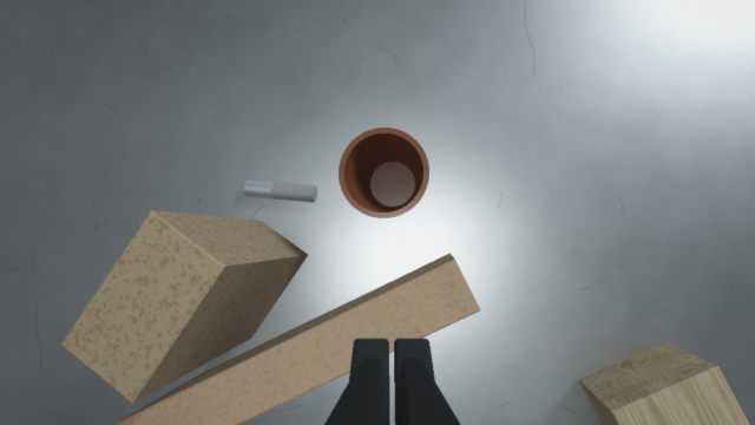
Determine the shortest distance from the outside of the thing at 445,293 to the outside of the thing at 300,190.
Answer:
about 2.5 inches
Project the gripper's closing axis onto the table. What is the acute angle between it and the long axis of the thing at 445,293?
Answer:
about 26 degrees
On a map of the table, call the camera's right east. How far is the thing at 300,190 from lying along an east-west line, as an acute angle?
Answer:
about 5 degrees
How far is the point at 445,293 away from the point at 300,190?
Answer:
about 4.9 inches
